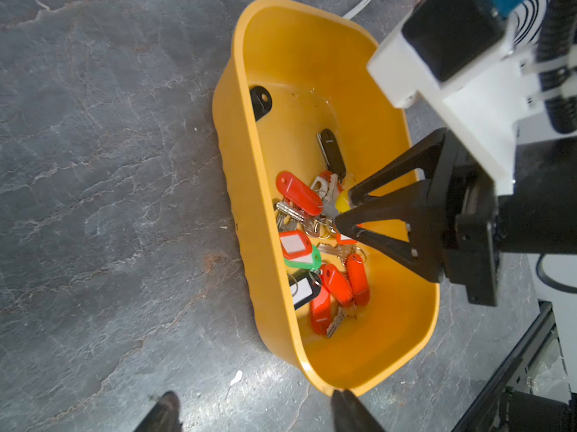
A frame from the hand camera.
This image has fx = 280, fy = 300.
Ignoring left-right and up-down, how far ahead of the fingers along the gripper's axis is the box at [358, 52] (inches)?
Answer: 8.4 in more.
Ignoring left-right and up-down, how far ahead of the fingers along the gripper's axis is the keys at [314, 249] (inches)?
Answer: 6.3 in more.
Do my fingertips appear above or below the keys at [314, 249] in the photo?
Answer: In the photo, the fingertips are below the keys at [314, 249].
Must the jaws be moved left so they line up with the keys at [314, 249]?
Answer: nope
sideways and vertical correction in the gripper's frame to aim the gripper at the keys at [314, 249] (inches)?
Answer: Shift 2.0 in right and 1.2 in down.
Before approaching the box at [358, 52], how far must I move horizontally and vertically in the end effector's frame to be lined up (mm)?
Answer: Shift 85 mm right and 114 mm up.
